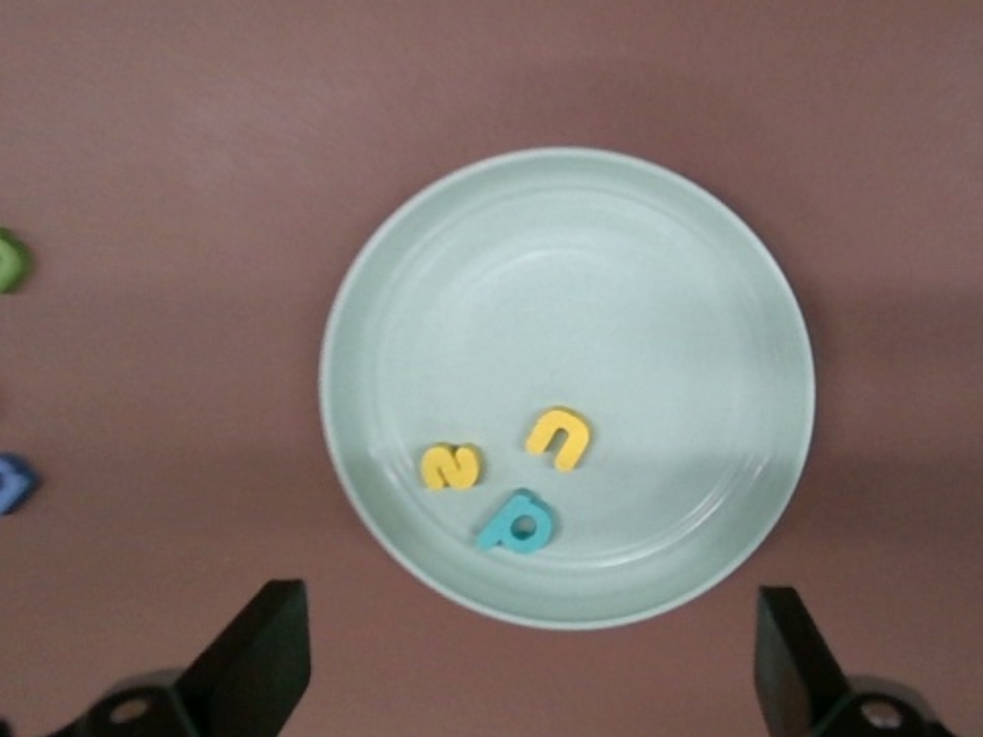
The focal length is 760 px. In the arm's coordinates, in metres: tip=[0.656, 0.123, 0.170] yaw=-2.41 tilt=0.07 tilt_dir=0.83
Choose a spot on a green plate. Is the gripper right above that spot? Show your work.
Green plate: pixel (584, 283)
Going straight down, the gripper lands at: (587, 417)
Error right in the picture ≈ 0.000 m
Error up in the picture ≈ 0.057 m
Picture right, in the arm's axes = (cos(yaw), sin(yaw)) = (cos(-2.41), sin(-2.41)) = (-0.744, -0.668)
Picture up, in the arm's axes = (-sin(yaw), cos(yaw)) = (0.668, -0.744)
Move = error right · picture right + error up · picture up = 0.000 · (-0.744, -0.668) + 0.057 · (0.668, -0.744) = (0.038, -0.042) m
Goal = tip + move = (0.656, 0.123) + (0.038, -0.042) = (0.694, 0.081) m
Distance to move = √(0.038² + (-0.042)²) = 0.057 m
Lined up (within 0.02 m)? 0.057 ≥ 0.02, so no
